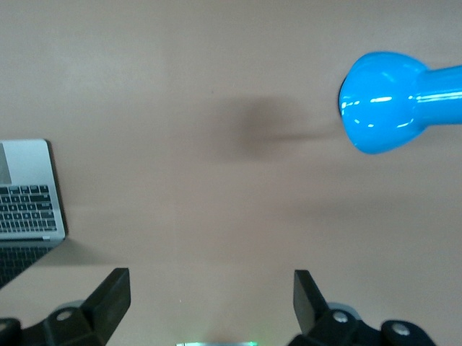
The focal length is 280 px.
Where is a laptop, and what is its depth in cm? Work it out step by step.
Pixel: (32, 223)
Edge pixels: (33, 139), (33, 263)
Size in the image = 263 - 139 = 124 px
Real size ≈ 23.5 cm
Distance from the camera = focal length × real size / size in the image = 280 × 23.5 / 124 = 53.1 cm
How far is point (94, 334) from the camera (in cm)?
9.0
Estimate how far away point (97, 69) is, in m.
0.518
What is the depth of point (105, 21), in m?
0.499
